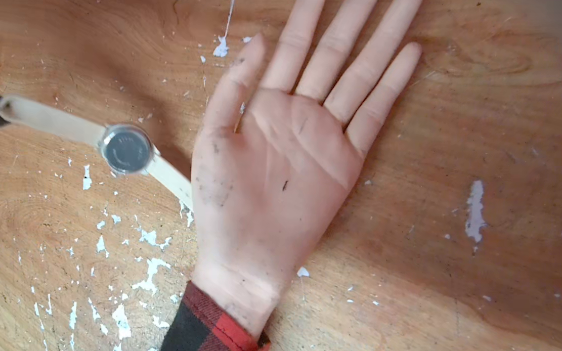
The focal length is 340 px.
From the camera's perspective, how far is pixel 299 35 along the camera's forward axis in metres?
0.205

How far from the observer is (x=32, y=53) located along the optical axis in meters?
0.287

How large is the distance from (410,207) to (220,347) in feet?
0.398

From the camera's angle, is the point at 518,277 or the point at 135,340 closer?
the point at 518,277

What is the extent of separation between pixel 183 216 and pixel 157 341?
3.33 inches

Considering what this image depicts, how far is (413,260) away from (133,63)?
0.229m

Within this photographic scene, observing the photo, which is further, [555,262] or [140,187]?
[140,187]

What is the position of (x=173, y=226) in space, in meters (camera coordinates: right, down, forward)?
(-0.076, 0.033, 0.227)

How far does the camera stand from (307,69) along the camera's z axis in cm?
20.6

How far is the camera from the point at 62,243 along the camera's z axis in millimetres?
245

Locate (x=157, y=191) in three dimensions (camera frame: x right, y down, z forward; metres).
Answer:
(-0.090, 0.011, 0.235)

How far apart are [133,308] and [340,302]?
0.142 metres

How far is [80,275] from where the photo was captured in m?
0.236

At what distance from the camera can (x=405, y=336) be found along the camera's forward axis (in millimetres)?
190

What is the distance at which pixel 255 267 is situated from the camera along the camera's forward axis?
176 millimetres

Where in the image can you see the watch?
(125,147)

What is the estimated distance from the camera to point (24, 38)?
292mm

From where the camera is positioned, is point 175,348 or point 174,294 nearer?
point 175,348
